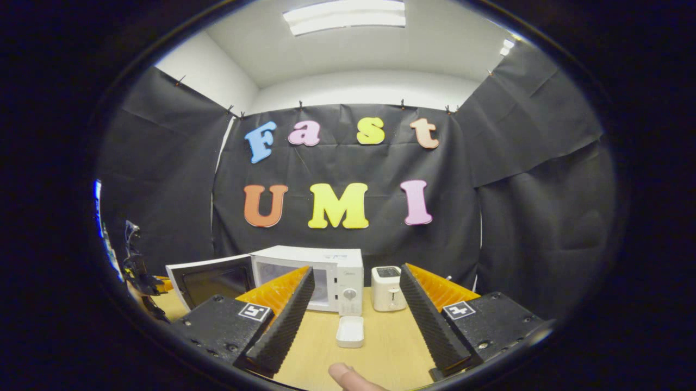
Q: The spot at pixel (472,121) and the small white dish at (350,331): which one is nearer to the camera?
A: the small white dish at (350,331)
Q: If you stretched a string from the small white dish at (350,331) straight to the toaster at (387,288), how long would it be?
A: 22.8 centimetres
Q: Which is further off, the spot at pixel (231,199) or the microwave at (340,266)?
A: the spot at pixel (231,199)
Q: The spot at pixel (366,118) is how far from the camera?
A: 118.5 centimetres
